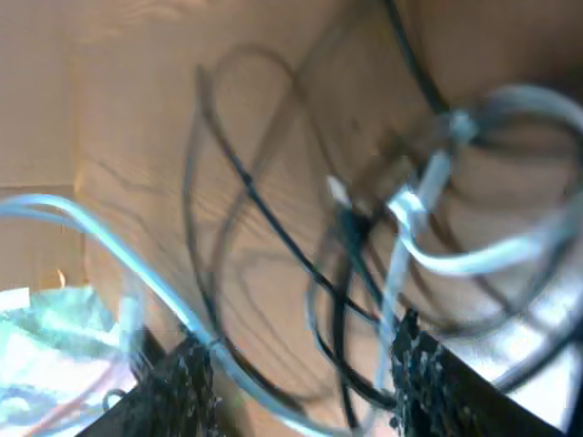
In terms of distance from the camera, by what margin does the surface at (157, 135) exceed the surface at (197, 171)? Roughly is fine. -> 3 inches
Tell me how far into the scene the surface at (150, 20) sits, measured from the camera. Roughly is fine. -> 17 inches
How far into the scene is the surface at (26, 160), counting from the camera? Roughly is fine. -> 28 inches
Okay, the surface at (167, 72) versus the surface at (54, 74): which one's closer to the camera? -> the surface at (167, 72)
